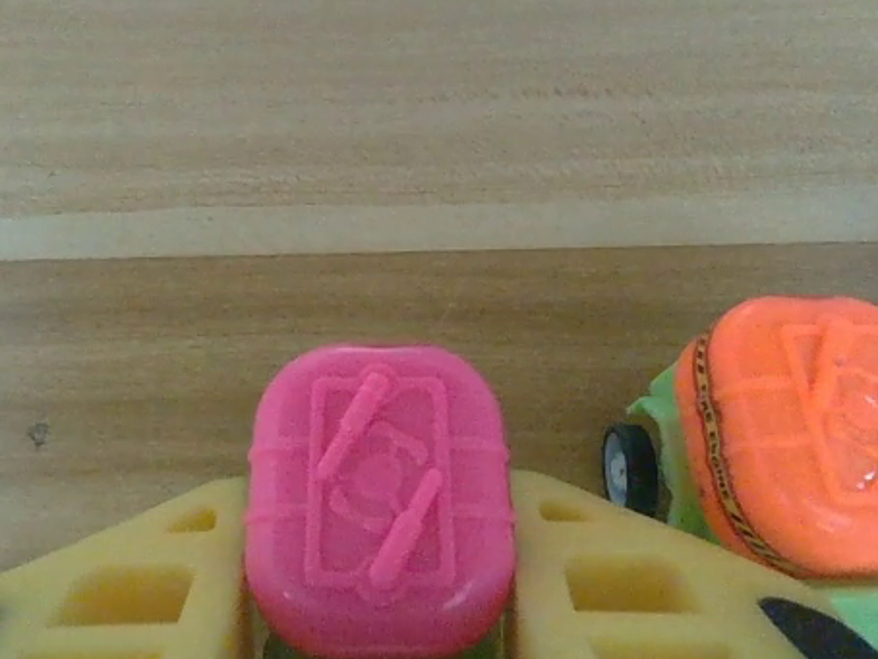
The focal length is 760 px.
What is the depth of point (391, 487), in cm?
6.8
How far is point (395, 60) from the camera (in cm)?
15.1
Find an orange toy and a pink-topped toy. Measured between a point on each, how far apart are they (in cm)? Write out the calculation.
Orange toy: at (834, 468), depth ≈ 7.6 cm
Pink-topped toy: at (378, 555), depth ≈ 6.4 cm
Offset across the image ≈ 4.7 cm
Depth offset = 7.6 − 6.4 = 1.2 cm
Total distance = √(offset across the image² + depth offset²) = √(4.7² + 1.2²) = 4.9 cm
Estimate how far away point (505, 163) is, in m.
0.137
